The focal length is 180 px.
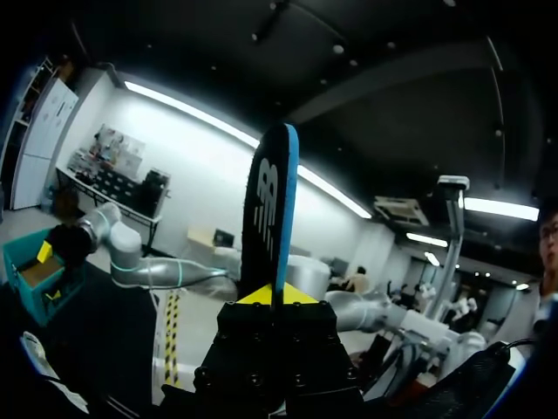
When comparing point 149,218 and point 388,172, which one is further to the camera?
point 388,172

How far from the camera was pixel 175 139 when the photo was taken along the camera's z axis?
2.526 metres

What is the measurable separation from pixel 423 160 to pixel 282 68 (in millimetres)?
2585

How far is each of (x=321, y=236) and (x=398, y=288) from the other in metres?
3.886

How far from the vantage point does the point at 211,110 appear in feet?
7.904

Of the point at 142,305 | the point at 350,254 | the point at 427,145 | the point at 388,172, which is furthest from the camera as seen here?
the point at 350,254

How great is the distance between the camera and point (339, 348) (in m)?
0.065

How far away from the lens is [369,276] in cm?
427.1

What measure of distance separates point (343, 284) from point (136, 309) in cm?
369.2

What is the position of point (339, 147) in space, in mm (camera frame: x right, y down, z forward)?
(1145, -1304, 3252)

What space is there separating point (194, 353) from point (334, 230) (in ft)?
12.262

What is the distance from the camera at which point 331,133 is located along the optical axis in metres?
2.987

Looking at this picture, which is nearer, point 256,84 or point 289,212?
point 289,212

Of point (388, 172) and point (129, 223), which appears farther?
point (388, 172)

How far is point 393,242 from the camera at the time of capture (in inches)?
182.41

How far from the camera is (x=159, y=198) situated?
86.73 inches

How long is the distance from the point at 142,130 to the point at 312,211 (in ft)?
12.106

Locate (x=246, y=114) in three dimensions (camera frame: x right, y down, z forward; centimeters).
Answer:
(-57.8, -170.9, 278.3)

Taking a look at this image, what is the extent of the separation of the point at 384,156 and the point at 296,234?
2.306m

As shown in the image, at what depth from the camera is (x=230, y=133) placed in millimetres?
2805

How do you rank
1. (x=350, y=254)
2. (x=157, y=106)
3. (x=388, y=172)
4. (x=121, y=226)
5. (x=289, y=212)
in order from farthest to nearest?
(x=350, y=254)
(x=388, y=172)
(x=157, y=106)
(x=121, y=226)
(x=289, y=212)

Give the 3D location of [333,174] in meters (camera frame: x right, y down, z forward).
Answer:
(1.118, -0.852, 3.688)

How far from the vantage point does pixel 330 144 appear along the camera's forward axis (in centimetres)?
329.8
